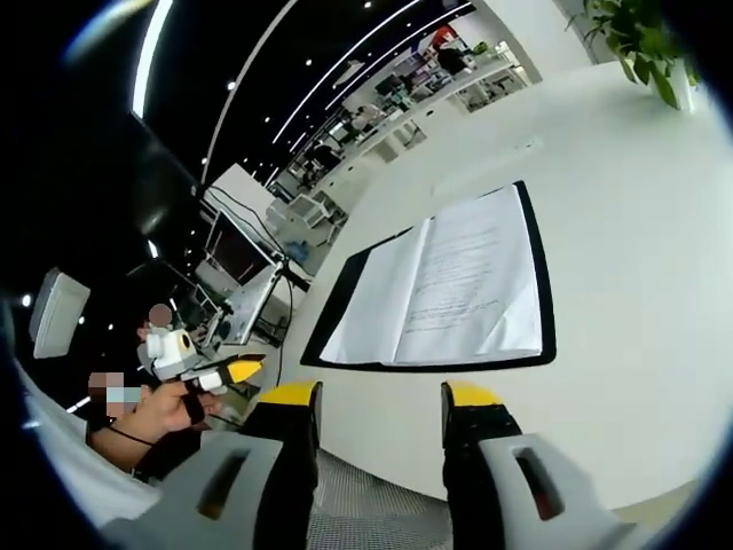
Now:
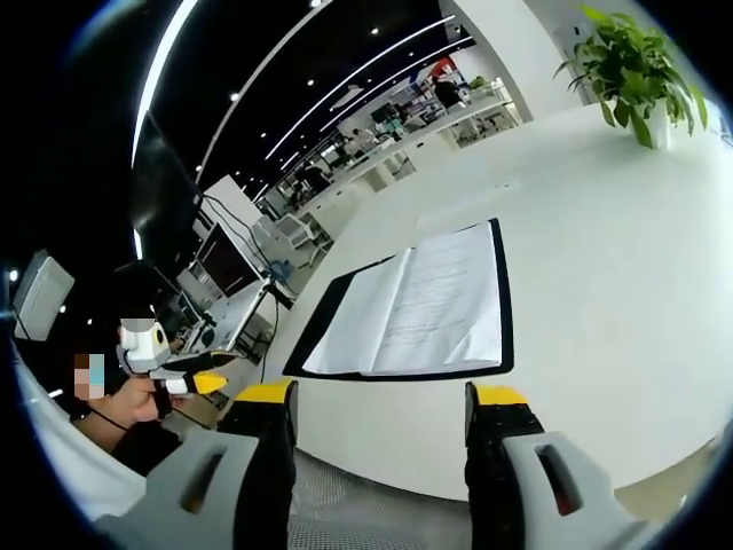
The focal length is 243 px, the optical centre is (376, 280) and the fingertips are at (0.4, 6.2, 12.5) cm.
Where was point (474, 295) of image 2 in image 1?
[506, 270]
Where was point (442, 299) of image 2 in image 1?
[470, 276]
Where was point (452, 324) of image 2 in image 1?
[484, 306]
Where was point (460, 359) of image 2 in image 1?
[496, 348]
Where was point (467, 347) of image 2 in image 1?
[502, 333]
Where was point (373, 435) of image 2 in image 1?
[398, 434]
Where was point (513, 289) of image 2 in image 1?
[550, 262]
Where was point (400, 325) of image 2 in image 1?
[423, 308]
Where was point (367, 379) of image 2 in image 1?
[388, 370]
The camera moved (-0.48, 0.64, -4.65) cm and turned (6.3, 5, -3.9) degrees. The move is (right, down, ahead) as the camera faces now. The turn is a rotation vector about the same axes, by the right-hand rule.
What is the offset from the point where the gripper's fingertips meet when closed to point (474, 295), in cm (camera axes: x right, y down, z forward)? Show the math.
In image 1: (506, 270)
Lens distortion: small
Corrected for the turn = (506, 270) rotated by (-6.3, -5, 3.9) degrees = (480, 304)
Shift in y = 304 − 295 = 9 px, too small to triangulate
Depth ≈ 32.3 cm
Right of the camera ≈ 13.9 cm
Down from the camera ≈ 2.1 cm
Offset = (right, down, depth) − fingertips = (13.9, 2.1, 32.3) − (0.4, 6.2, 12.5) = (13.5, -4.1, 19.8) cm
Between the fingers? no
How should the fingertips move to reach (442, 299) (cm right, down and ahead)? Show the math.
In image 1: (470, 276)
Lens distortion: small
Corrected for the turn = (470, 276) rotated by (-6.3, -5, 3.9) degrees = (446, 308)
Shift in y = 308 − 299 = 9 px, too small to triangulate
Depth ≈ 35.8 cm
Right of the camera ≈ 10.0 cm
Down from the camera ≈ 3.0 cm
Offset = (right, down, depth) − fingertips = (10.0, 3.0, 35.8) − (0.4, 6.2, 12.5) = (9.6, -3.2, 23.3) cm
Between the fingers? no
